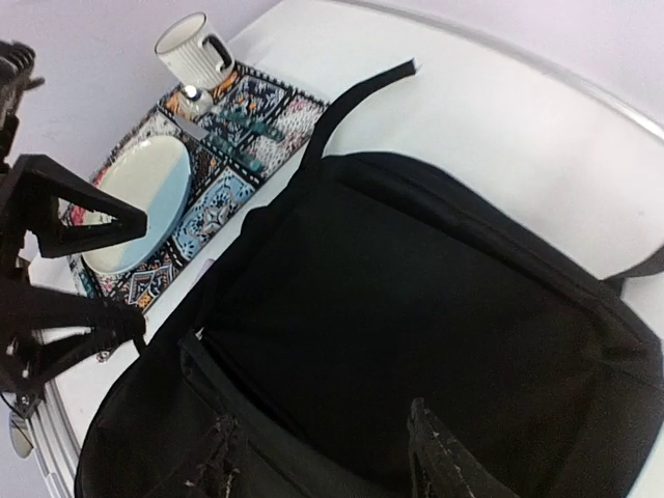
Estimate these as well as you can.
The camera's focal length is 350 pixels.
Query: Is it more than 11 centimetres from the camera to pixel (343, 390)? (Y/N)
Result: Y
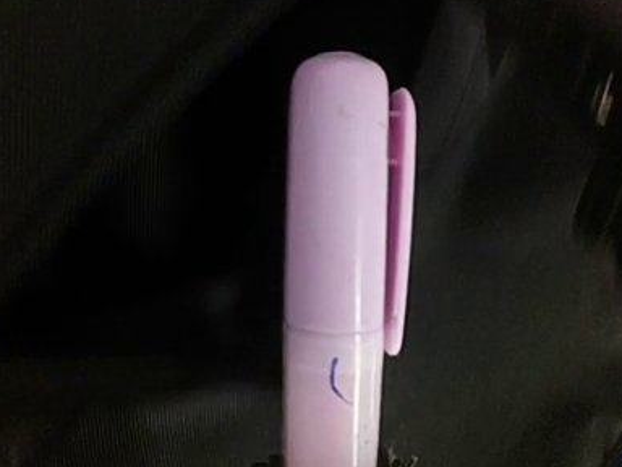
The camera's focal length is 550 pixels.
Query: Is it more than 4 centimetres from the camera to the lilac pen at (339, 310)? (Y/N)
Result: Y
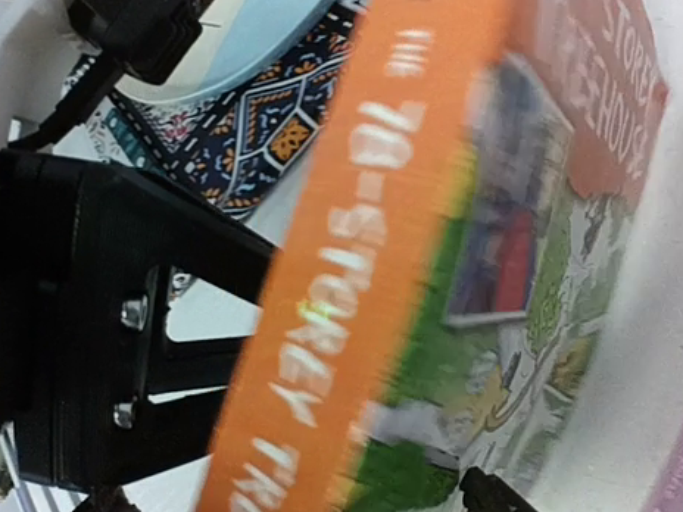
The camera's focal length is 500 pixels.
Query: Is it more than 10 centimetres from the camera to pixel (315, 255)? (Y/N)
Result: N
